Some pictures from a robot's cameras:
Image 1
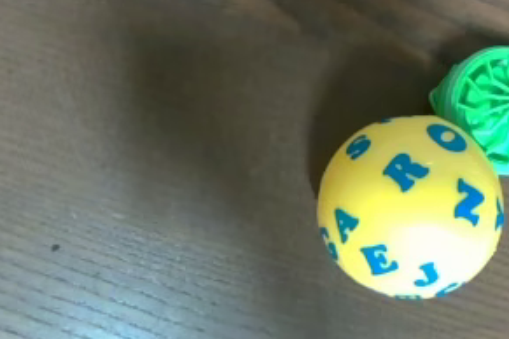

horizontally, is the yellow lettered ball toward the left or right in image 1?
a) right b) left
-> a)
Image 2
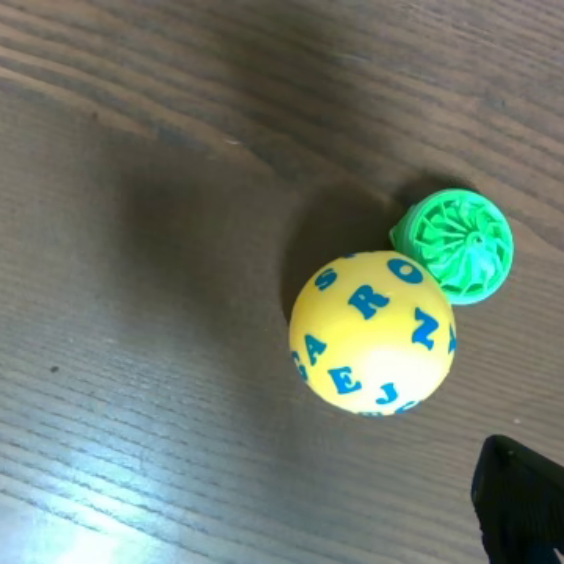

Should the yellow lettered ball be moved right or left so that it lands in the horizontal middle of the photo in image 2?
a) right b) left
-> b)
